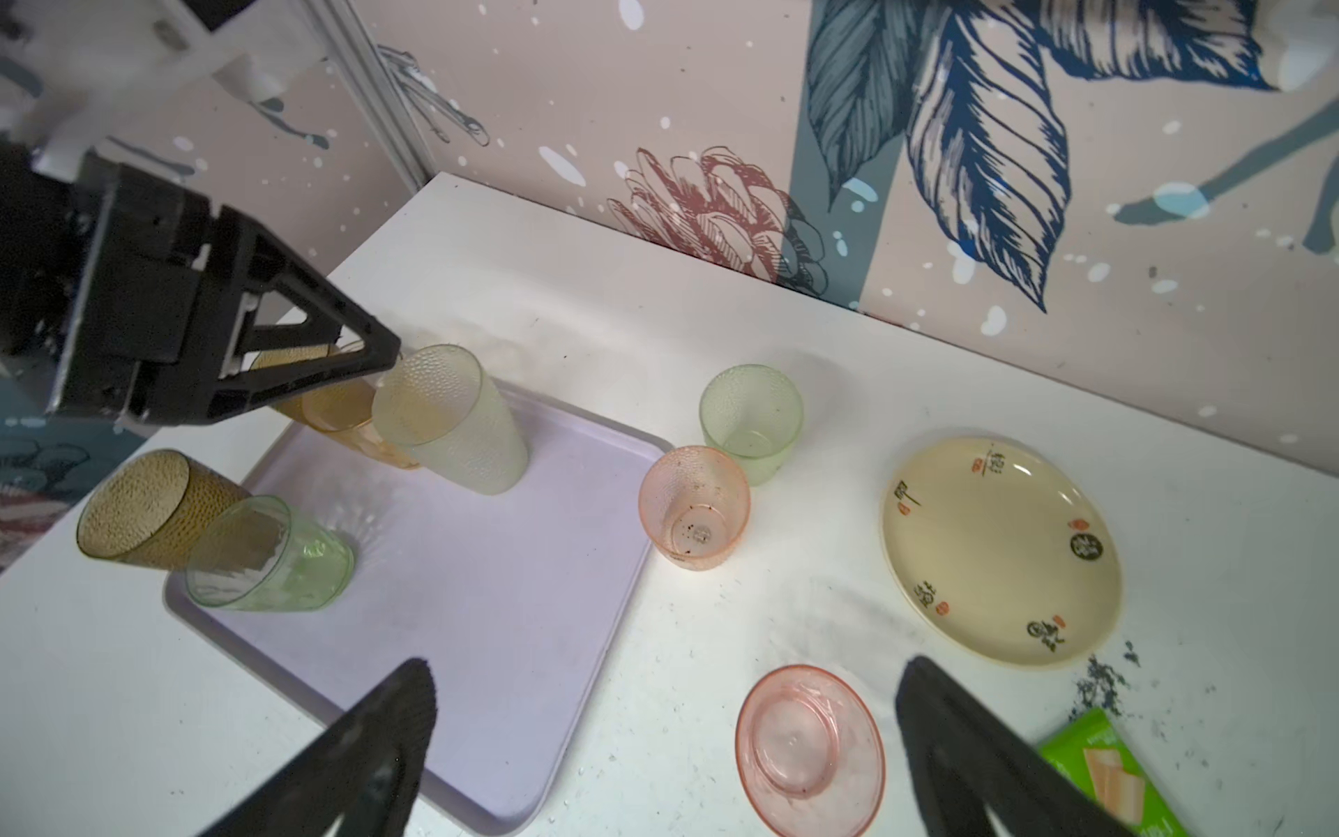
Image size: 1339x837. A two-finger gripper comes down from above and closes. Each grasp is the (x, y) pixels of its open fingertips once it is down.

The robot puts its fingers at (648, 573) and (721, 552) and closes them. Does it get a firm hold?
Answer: No

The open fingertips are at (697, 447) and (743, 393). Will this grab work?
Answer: No

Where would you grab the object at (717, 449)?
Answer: [[685, 436], [762, 495]]

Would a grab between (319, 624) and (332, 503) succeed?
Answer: No

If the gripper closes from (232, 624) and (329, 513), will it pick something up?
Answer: Yes

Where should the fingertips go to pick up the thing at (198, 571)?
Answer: [[229, 625], [306, 499]]

